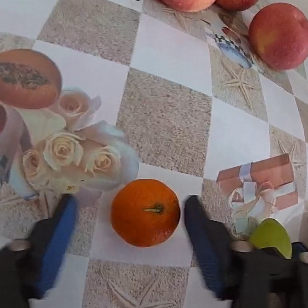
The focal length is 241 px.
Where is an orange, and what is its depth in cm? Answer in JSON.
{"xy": [145, 212], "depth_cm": 10.6}
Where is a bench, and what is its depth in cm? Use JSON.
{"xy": [85, 25], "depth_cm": 15.6}
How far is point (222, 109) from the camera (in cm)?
17.1
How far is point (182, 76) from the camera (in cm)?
16.7
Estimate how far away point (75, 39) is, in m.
0.150
